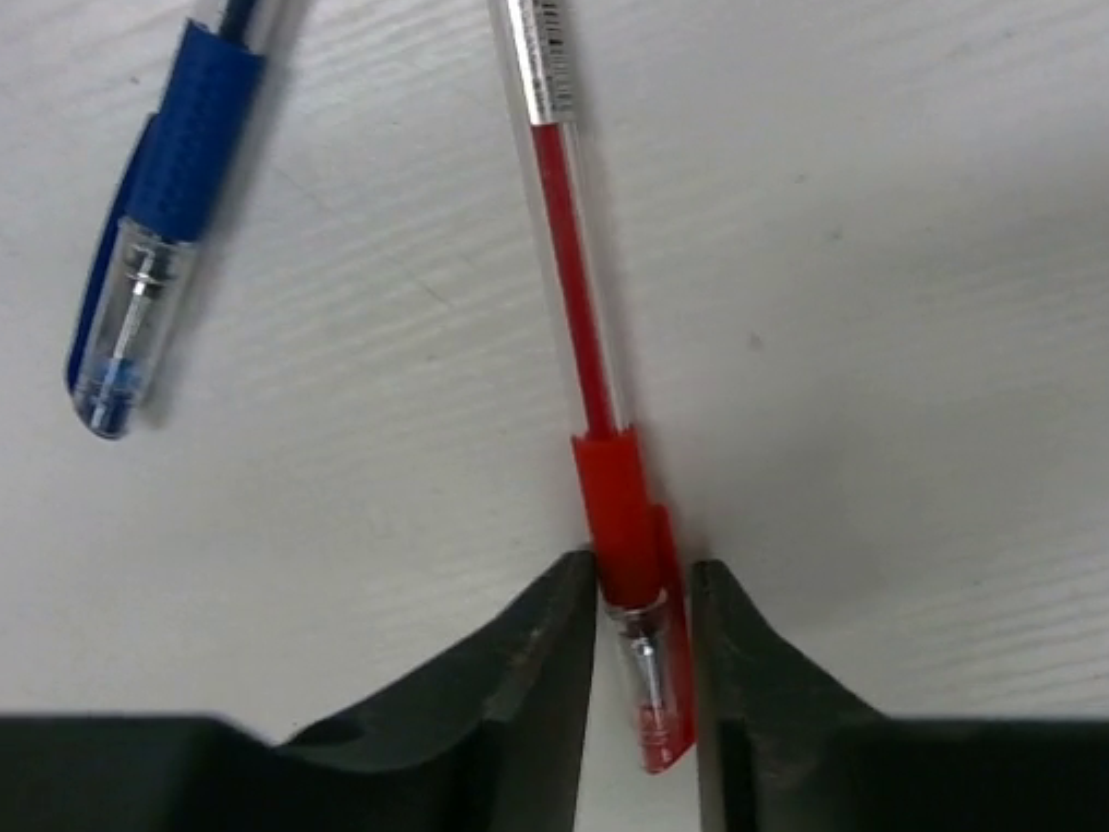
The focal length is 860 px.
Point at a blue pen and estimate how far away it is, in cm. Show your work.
Position in the image: (169, 191)
Edge pixels: (130, 161), (218, 193)
Size in the image = √((218 − 130)² + (193 − 161)²) = 94 px
Actual size ≈ 1.4 cm
Distance = focal length × actual size ÷ size in the image = 860 × 1.4 ÷ 94 = 12.8 cm
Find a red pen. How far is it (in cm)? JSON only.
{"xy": [629, 527], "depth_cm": 13.9}
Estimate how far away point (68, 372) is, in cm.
13.4
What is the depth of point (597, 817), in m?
0.171
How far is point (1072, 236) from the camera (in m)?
0.126
